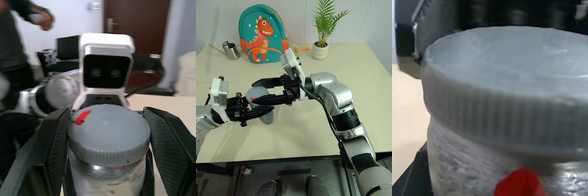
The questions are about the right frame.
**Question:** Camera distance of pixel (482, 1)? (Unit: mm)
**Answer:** 115

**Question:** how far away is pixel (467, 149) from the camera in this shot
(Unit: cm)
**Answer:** 6

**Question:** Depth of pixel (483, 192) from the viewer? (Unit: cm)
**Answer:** 6

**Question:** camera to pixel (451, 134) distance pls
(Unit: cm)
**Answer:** 6

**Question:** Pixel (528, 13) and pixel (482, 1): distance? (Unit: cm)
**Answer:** 2

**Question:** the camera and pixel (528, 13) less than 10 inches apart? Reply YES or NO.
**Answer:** YES

